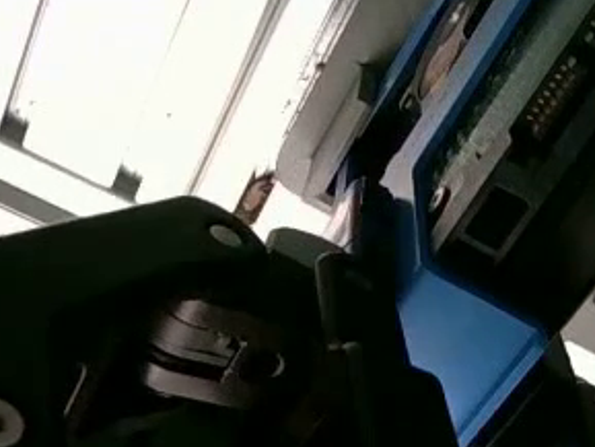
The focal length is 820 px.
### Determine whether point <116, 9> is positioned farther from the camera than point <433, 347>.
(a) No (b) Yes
b

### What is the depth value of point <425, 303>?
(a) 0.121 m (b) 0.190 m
a

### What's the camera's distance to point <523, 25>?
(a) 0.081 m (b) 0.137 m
b

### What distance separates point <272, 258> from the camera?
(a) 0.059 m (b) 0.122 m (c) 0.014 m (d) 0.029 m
b

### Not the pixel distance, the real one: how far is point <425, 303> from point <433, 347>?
0.007 m.

